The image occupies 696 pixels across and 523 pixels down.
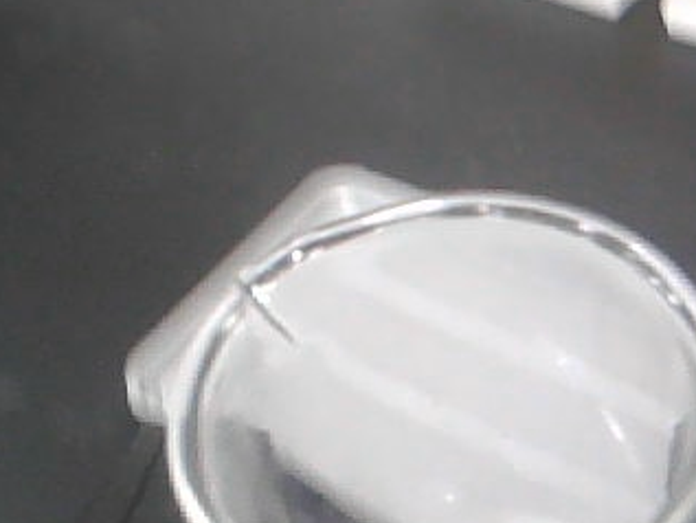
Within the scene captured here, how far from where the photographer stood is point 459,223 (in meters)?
0.123

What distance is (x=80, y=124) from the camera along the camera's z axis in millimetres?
543

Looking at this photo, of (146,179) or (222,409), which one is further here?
(146,179)

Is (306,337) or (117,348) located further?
(117,348)

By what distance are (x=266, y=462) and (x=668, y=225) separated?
0.385 m

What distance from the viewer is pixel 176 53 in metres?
0.591

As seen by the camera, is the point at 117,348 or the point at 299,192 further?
the point at 299,192

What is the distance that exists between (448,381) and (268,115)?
42.6cm

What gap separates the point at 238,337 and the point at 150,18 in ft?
1.752

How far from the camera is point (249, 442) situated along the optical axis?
0.110 metres

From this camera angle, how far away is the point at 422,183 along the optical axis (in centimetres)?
49.3

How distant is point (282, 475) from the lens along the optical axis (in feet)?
0.366

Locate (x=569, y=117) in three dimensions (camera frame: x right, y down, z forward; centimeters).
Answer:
(10.9, -7.1, 52.6)

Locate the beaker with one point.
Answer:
[459, 453]

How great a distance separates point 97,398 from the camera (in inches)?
16.13

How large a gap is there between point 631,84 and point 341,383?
45.7 centimetres

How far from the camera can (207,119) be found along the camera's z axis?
1.776 ft

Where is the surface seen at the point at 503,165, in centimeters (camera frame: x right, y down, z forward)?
(7.2, -4.4, 50.0)
